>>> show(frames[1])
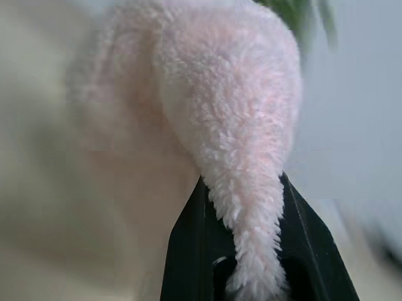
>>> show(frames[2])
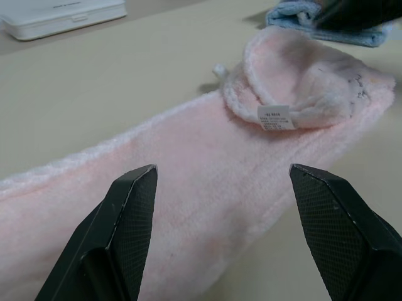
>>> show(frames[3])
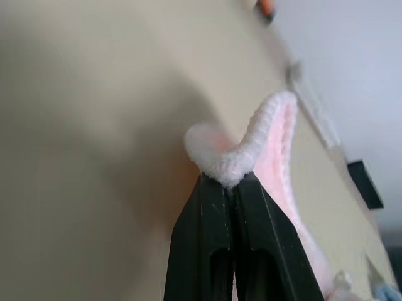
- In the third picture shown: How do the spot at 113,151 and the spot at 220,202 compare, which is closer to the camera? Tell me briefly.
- The nearer one is the spot at 220,202.
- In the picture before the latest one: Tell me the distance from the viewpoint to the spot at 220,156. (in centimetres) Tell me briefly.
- 16.5 centimetres or so.
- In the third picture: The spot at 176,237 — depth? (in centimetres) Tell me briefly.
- It's about 6.3 centimetres away.
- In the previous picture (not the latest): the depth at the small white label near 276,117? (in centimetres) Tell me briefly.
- I'd estimate 16.4 centimetres.
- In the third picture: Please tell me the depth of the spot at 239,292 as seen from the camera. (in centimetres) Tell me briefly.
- I'd estimate 6.7 centimetres.
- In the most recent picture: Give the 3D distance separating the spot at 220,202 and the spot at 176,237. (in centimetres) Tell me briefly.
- Looks like 1.5 centimetres.
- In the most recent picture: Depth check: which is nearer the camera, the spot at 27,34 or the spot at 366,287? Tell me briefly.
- It looks like the spot at 27,34 is nearer.
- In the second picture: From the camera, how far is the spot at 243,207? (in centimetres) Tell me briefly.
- The spot at 243,207 sits about 13.8 centimetres away.
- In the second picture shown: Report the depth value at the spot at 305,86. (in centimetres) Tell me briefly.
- 17.7 centimetres.
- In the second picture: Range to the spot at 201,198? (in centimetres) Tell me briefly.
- Looks like 14.3 centimetres.
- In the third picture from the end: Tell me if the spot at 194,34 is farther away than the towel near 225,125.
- Yep
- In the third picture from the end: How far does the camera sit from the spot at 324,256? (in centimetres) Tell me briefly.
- 5.9 centimetres.
